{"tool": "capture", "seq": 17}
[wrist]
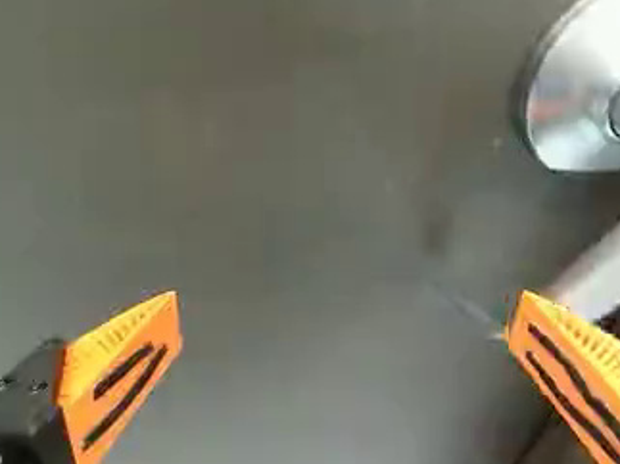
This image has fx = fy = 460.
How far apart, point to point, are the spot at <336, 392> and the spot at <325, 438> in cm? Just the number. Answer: 4.6
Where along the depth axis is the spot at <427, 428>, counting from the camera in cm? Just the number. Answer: 30.6
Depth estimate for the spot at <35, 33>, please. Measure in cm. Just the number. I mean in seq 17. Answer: 15.1
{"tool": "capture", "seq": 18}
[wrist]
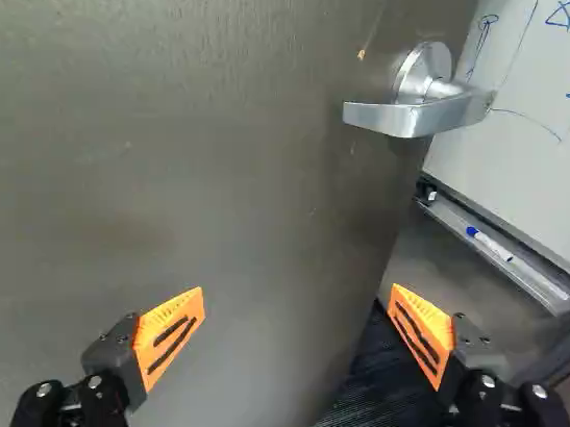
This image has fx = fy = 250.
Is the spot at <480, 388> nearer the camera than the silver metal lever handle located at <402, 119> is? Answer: yes
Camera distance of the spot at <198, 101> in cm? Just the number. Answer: 15.8
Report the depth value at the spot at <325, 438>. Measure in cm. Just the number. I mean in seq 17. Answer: 30.2
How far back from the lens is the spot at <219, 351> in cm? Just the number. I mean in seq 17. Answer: 24.7
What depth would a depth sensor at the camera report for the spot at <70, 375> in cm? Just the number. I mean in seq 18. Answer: 18.4
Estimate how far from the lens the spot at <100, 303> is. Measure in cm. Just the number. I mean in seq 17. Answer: 22.3
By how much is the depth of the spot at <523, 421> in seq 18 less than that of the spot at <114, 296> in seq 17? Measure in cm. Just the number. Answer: 13.3
